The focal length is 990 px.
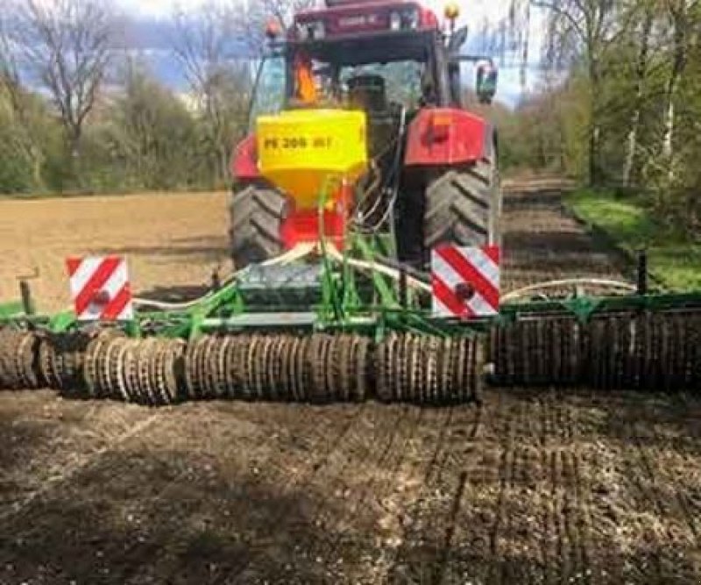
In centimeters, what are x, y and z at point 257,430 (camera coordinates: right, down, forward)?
(-48, 71, 510)

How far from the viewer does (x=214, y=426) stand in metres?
5.19

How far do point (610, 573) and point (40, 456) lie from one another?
2842 millimetres

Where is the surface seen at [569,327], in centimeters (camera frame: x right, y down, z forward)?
(122, 20, 554)

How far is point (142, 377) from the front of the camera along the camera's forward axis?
5.63 meters

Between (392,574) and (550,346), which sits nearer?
(392,574)

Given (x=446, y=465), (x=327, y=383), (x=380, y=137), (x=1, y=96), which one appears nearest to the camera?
(x=446, y=465)

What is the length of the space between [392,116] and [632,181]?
1850 cm

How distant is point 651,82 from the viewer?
65.1ft

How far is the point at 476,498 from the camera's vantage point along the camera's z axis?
13.3 feet

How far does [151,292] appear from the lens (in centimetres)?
1045

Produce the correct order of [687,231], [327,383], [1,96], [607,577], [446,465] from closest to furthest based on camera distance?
[607,577], [446,465], [327,383], [687,231], [1,96]

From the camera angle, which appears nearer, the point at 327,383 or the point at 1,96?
the point at 327,383

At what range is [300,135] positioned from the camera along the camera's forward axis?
601 cm

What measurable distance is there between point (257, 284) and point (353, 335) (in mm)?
960

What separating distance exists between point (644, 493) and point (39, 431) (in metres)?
3.12

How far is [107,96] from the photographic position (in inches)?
2301

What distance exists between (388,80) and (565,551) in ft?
15.6

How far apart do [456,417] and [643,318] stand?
49.3 inches

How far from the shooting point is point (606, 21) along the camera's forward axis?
25375mm

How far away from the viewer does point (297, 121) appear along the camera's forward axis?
5.97 m

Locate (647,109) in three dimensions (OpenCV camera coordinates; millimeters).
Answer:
(6390, -3934, 21266)

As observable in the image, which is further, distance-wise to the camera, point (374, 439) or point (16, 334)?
point (16, 334)
